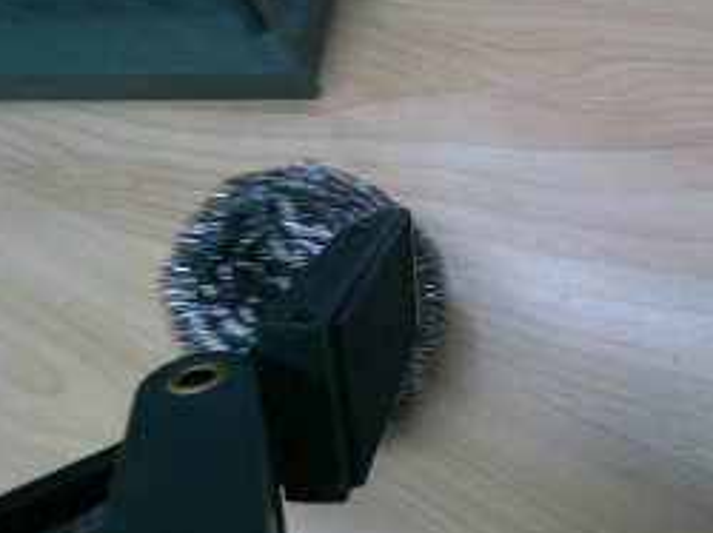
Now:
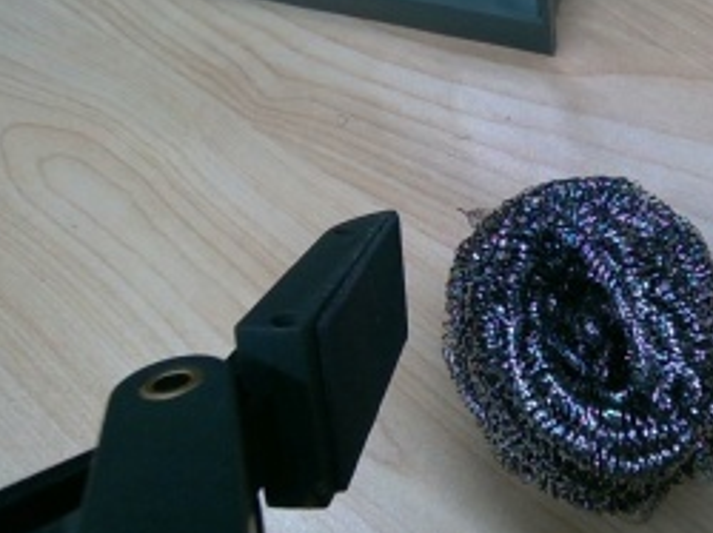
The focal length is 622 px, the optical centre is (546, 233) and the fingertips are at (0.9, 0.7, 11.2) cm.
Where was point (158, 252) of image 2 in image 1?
out of view
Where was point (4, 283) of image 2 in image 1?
out of view
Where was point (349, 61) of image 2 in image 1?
[144, 136]
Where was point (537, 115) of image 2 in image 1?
[306, 148]
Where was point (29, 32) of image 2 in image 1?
out of view
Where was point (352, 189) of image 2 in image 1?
[145, 240]
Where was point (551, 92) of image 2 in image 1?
[317, 127]
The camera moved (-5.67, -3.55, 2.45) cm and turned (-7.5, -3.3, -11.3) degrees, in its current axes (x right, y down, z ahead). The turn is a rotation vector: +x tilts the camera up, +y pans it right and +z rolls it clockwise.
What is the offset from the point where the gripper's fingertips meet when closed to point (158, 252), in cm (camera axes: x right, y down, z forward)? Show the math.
Same point in image 1: out of view, so can't triangulate
Estimated depth ≈ 17.2 cm
Right of the camera = (x - centre x) · depth / focal length = (158 - 546) · 17.2 / 622 = -10.7 cm
Down from the camera = (y - centre y) · depth / focal length = (252 - 233) · 17.2 / 622 = 0.5 cm
Offset = (right, down, depth) - fingertips = (-10.7, 0.5, 17.2) - (0.9, 0.7, 11.2) = (-11.6, -0.2, 6.0) cm
Between the fingers? no
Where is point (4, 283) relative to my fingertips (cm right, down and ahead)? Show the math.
Same point in image 1: out of view, so can't triangulate
Estimated depth ≈ 17.2 cm
Right of the camera ≈ -15.2 cm
Down from the camera ≈ 1.4 cm
Offset = (right, down, depth) - fingertips = (-15.2, 1.4, 17.2) - (0.9, 0.7, 11.2) = (-16.1, 0.7, 6.0) cm
Between the fingers? no
